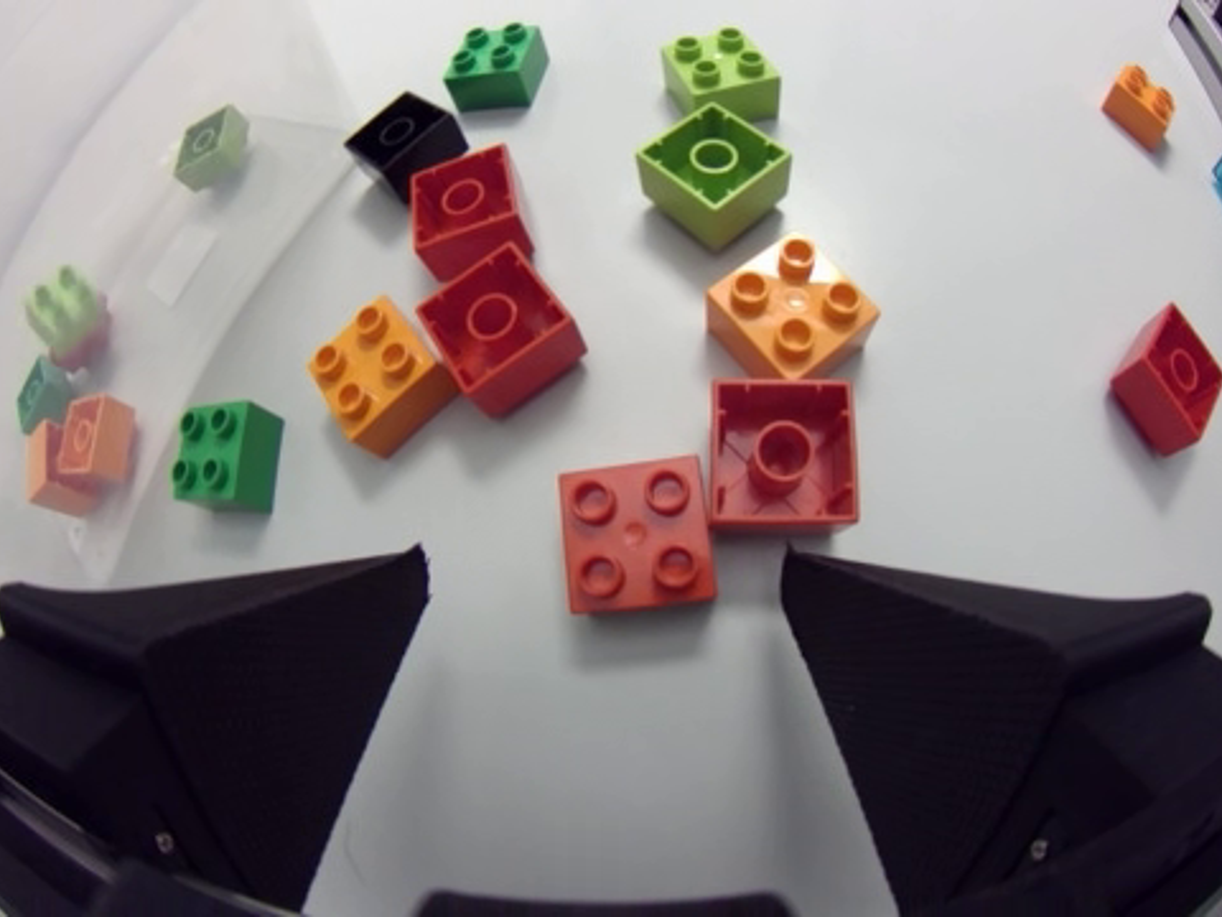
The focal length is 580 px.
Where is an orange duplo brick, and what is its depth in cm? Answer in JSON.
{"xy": [793, 317], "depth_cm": 12.7}
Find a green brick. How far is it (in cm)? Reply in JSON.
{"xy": [227, 459], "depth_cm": 14.7}
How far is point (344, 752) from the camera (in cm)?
6.9
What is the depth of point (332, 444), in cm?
16.3
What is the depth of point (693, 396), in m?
0.148
